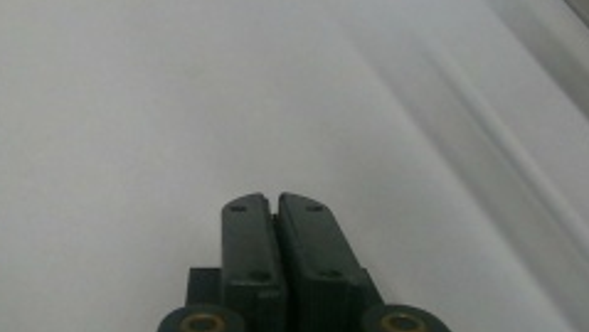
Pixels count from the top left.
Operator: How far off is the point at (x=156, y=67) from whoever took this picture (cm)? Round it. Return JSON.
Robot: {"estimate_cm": 15}
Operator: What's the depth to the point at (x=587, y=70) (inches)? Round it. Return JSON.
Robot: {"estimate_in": 6}
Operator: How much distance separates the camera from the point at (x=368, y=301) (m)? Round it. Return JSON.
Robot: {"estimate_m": 0.08}
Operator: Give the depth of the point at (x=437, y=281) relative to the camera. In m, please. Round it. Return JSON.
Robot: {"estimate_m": 0.14}
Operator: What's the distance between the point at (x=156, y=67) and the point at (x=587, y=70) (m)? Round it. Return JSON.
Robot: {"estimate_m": 0.12}
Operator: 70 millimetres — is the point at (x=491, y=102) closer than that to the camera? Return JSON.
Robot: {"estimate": false}
